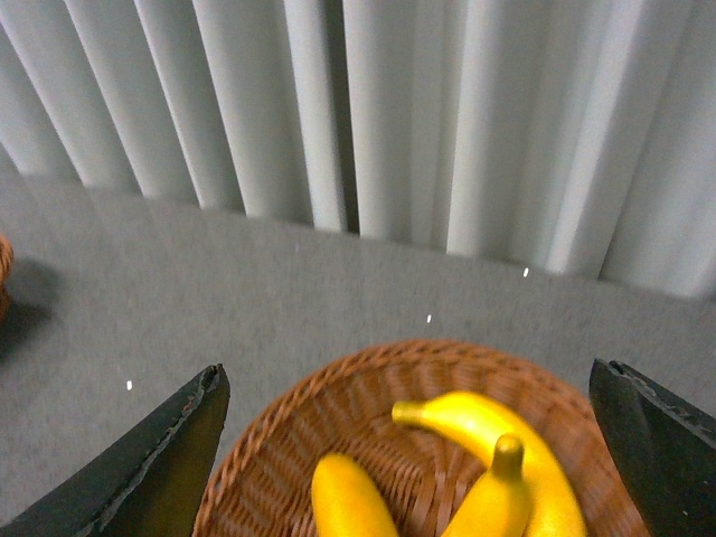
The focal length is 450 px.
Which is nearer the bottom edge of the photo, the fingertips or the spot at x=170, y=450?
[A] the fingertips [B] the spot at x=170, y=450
[B] the spot at x=170, y=450
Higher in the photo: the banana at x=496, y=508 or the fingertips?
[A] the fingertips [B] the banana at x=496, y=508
[A] the fingertips
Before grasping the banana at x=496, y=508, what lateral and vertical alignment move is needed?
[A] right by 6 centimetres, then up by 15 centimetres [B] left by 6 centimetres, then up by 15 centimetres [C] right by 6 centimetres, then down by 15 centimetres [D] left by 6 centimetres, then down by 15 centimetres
[C] right by 6 centimetres, then down by 15 centimetres
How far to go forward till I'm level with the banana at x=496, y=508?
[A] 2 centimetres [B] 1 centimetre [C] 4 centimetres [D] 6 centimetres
[D] 6 centimetres
